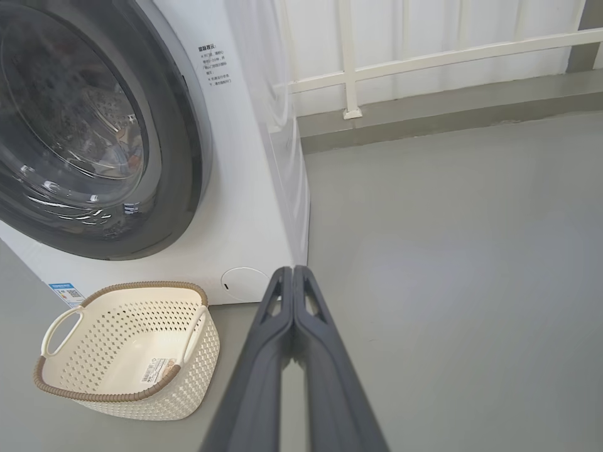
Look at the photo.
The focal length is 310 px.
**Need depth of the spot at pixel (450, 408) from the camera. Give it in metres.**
It's about 0.441m away.

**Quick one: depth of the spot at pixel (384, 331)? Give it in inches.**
It's about 21.8in away.

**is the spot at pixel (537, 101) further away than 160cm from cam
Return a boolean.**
false

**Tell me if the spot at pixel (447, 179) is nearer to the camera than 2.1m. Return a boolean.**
true

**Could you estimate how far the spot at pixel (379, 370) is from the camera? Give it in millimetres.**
It's 500mm away.

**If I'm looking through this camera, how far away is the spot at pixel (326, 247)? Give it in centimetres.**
It's roughly 76.0cm from the lens.

